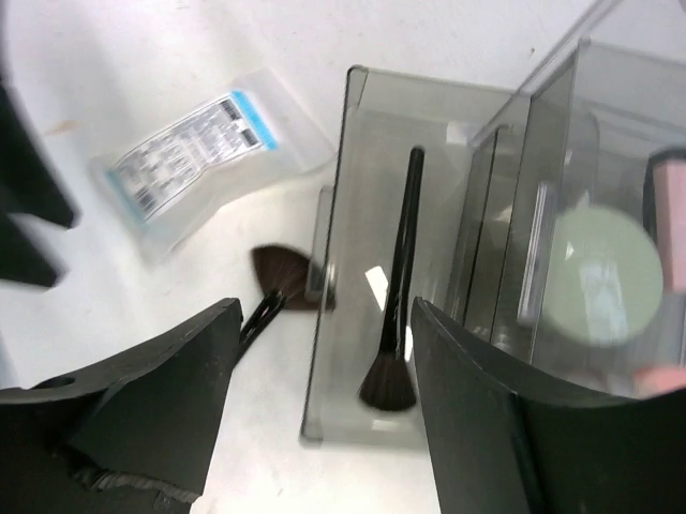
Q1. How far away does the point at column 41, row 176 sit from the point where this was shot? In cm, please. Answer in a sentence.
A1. The depth at the point at column 41, row 176 is 23.1cm.

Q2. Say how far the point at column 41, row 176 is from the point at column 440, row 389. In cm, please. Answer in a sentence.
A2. The point at column 41, row 176 and the point at column 440, row 389 are 24.2cm apart.

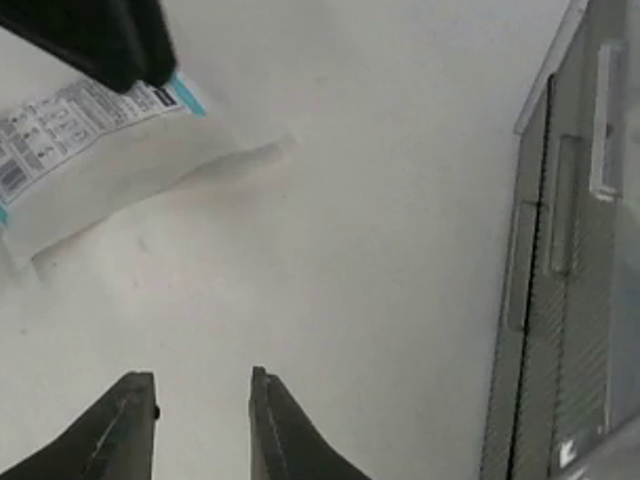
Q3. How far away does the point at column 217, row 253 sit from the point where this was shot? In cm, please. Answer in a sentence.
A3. The depth at the point at column 217, row 253 is 44.4cm.

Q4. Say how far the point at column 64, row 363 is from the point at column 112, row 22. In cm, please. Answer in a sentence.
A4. The point at column 64, row 363 and the point at column 112, row 22 are 20.5cm apart.

